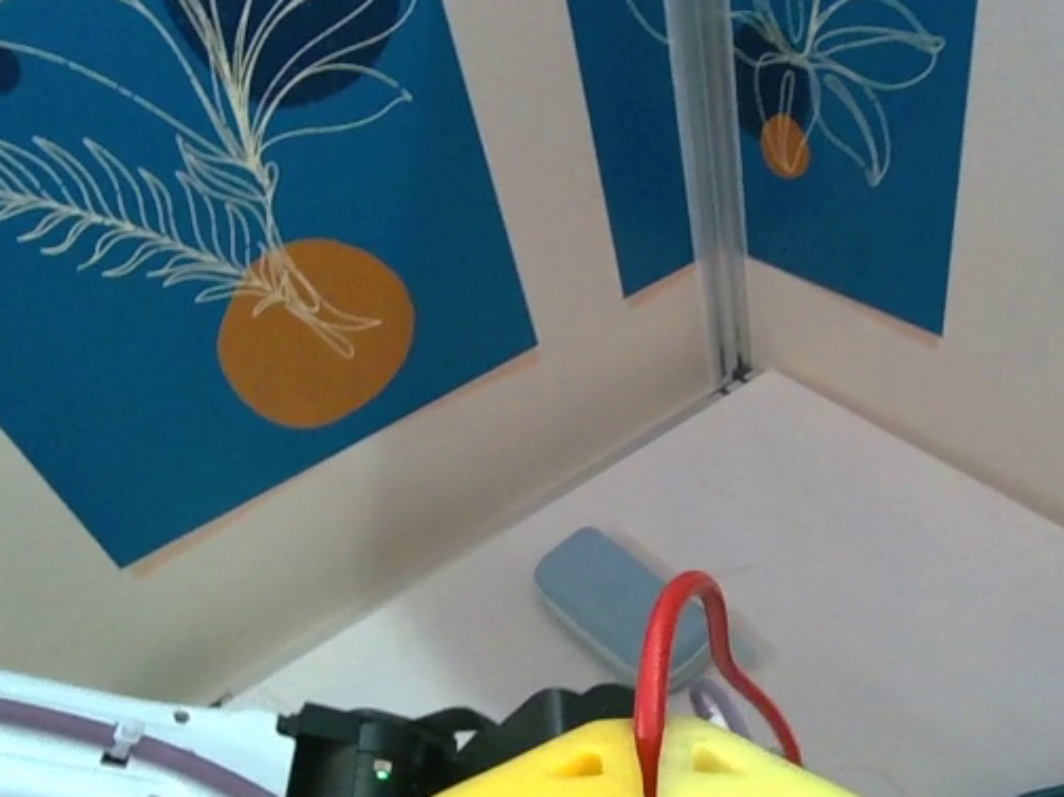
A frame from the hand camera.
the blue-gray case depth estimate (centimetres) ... 69.7
